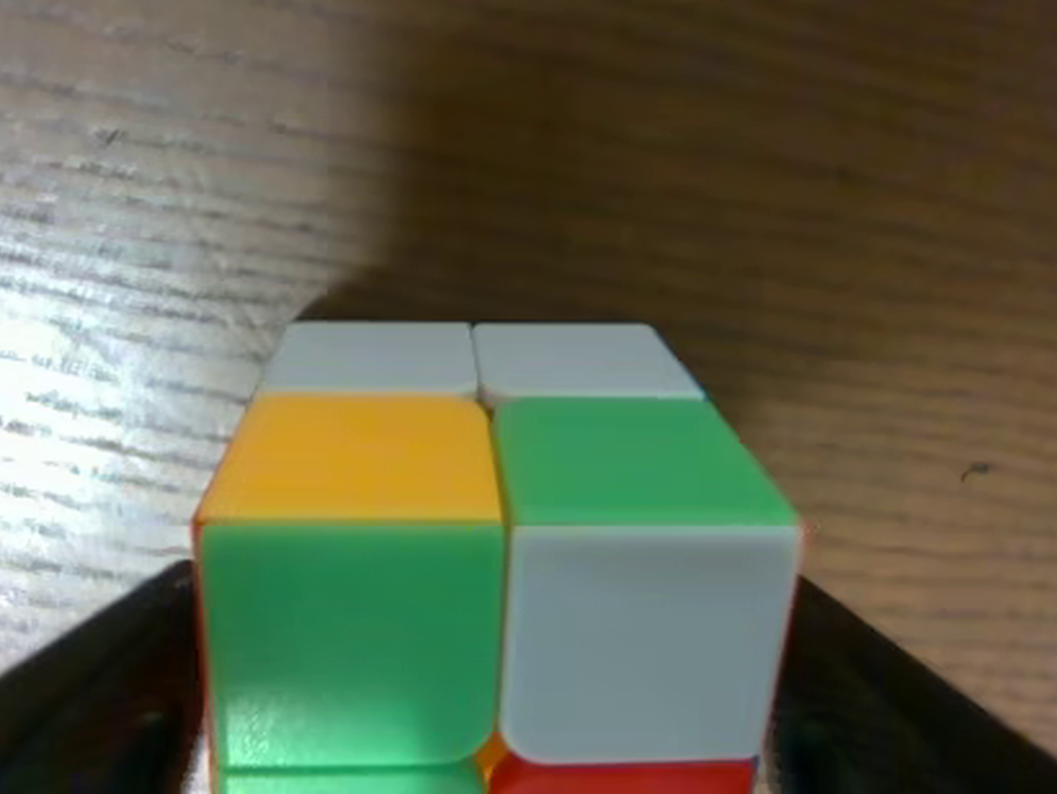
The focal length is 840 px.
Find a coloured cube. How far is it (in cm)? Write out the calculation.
Location: (656, 532)
Endpoints: (509, 581), (792, 581)
Size in pixels = 792 − 509 = 283 px
Real size ≈ 2.3 cm
Depth = focal length × real size / size in pixels = 840 × 2.3 / 283 = 6.8 cm
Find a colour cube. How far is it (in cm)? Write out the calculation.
Location: (501, 532)
Endpoints: (197, 558), (797, 558)
Size in pixels = 797 − 197 = 600 px
Real size ≈ 4.8 cm
Depth = focal length × real size / size in pixels = 840 × 4.8 / 600 = 6.7 cm
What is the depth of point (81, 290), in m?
0.109
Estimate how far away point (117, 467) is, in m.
0.117
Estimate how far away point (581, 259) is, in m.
0.112
